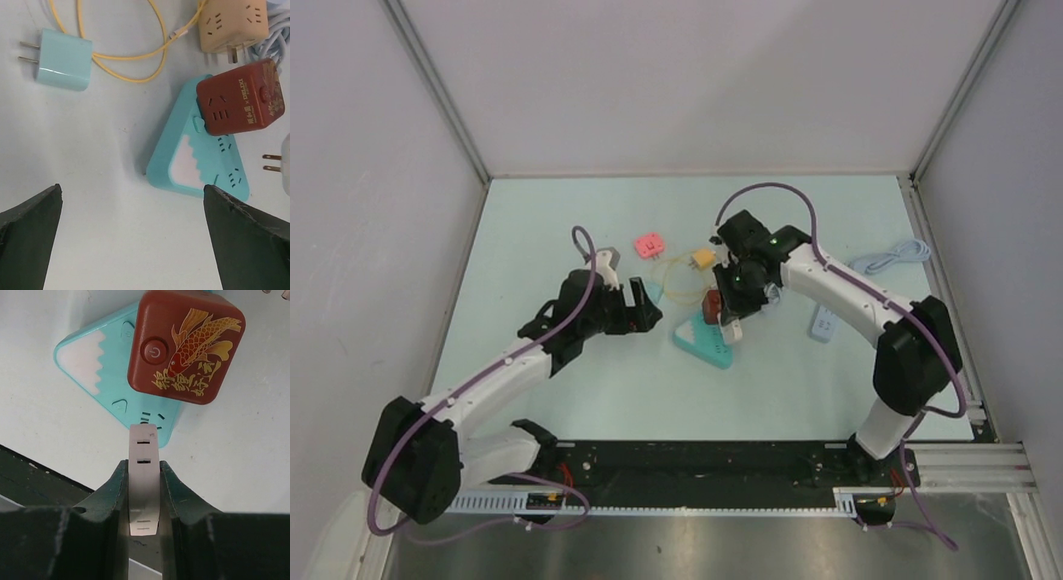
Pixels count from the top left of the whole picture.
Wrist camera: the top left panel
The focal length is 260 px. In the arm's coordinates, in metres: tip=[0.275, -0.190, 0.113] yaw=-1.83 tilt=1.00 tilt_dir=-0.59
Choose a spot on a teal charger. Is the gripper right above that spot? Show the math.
Teal charger: at (63, 60)
Spot straight below the gripper: (84, 184)
Offset right in the image ≈ -0.025 m
Offset up in the image ≈ 0.102 m
Image right, in the arm's axes = (cos(yaw), sin(yaw)) = (cos(-1.83), sin(-1.83)) = (-0.256, -0.967)
Image up, in the arm's axes = (-sin(yaw), cos(yaw)) = (0.967, -0.256)
Move = offset right · image right + offset up · image up = -0.025 · (-0.256, -0.967) + 0.102 · (0.967, -0.256) = (0.105, -0.002) m
Target = tip + move = (0.275, -0.190) + (0.105, -0.002) = (0.380, -0.192) m
Length of the move = √(0.105² + (-0.002)²) = 0.105 m
Lined up (within 0.02 m)? 0.105 ≥ 0.02, so no
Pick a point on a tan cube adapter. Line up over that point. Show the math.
Tan cube adapter: at (233, 22)
Spot straight below the gripper: (84, 184)
Offset right in the image ≈ 0.139 m
Offset up in the image ≈ 0.161 m
Image right, in the arm's axes = (cos(yaw), sin(yaw)) = (cos(-1.83), sin(-1.83)) = (-0.256, -0.967)
Image up, in the arm's axes = (-sin(yaw), cos(yaw)) = (0.967, -0.256)
Move = offset right · image right + offset up · image up = 0.139 · (-0.256, -0.967) + 0.161 · (0.967, -0.256) = (0.120, -0.176) m
Target = tip + move = (0.275, -0.190) + (0.120, -0.176) = (0.395, -0.366) m
Length of the move = √(0.120² + (-0.176)²) = 0.213 m
Lined up before moving (within 0.02 m)? 0.213 ≥ 0.02, so no
